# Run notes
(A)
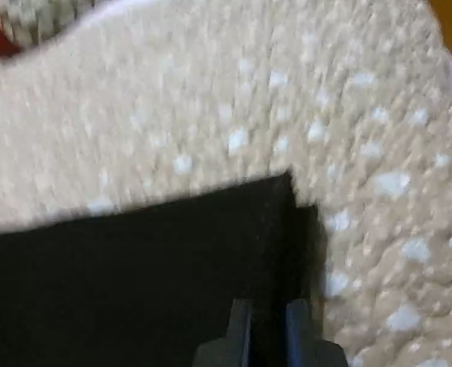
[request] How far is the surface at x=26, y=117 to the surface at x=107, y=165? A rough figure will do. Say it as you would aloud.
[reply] twenty-three centimetres
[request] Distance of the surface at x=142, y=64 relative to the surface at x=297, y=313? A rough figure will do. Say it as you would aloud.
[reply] thirty-four centimetres
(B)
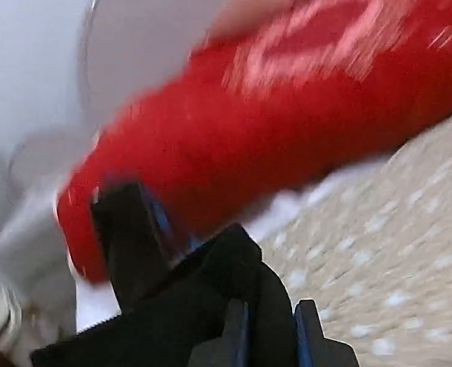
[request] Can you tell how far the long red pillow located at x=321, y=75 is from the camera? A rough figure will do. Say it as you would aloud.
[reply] forty-seven centimetres
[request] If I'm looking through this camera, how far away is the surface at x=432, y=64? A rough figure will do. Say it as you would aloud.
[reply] forty-three centimetres
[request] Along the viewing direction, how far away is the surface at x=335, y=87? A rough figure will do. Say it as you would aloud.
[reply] forty-five centimetres
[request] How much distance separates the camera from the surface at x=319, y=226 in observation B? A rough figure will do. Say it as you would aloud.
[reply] thirty-seven centimetres
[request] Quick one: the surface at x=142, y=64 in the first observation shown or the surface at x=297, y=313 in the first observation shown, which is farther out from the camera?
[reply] the surface at x=142, y=64 in the first observation shown
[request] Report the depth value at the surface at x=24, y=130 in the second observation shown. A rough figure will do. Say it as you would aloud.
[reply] one hundred twenty-three centimetres
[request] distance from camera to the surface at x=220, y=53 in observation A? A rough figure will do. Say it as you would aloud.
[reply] thirty-three centimetres
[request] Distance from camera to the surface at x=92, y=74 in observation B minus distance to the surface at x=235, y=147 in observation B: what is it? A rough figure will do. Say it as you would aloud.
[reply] seventy-nine centimetres
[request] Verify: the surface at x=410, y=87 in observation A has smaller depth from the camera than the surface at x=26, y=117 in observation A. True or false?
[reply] true
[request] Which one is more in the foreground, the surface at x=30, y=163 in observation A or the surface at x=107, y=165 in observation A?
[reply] the surface at x=107, y=165 in observation A
